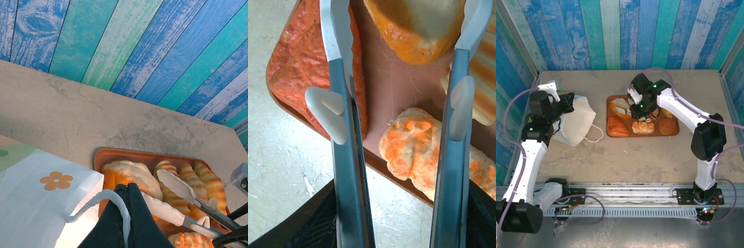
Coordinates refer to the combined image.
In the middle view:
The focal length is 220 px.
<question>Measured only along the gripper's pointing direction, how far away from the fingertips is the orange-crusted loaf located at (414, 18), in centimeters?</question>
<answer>~8.8 centimeters</answer>
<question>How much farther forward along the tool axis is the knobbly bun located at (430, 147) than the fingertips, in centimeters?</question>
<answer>~7.0 centimeters</answer>
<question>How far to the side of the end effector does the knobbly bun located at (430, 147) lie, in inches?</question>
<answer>Right by 0.9 inches</answer>
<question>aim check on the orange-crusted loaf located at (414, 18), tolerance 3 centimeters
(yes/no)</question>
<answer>No</answer>
